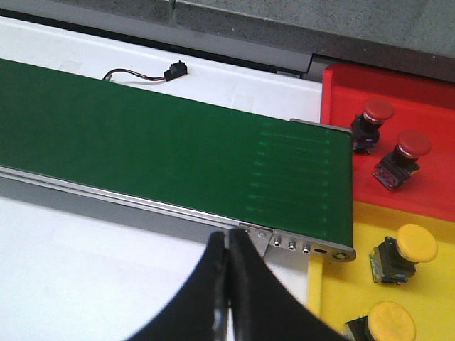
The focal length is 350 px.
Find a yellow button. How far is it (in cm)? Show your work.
Location: (391, 323)
Edges: (368, 321), (413, 321)
Apparent size = 413 − 368 = 45 px
Real size ≈ 3.7 cm
Distance = focal length × real size ÷ apparent size = 350 × 3.7 ÷ 45 = 28.8 cm
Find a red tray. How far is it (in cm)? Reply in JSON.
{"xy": [424, 102], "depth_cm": 55.9}
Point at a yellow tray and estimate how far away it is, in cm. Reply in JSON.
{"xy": [343, 291], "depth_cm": 37.6}
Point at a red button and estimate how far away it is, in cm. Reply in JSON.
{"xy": [414, 142], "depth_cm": 40.6}
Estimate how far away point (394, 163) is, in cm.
43.1
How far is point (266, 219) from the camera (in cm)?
34.4
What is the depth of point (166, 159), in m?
0.377
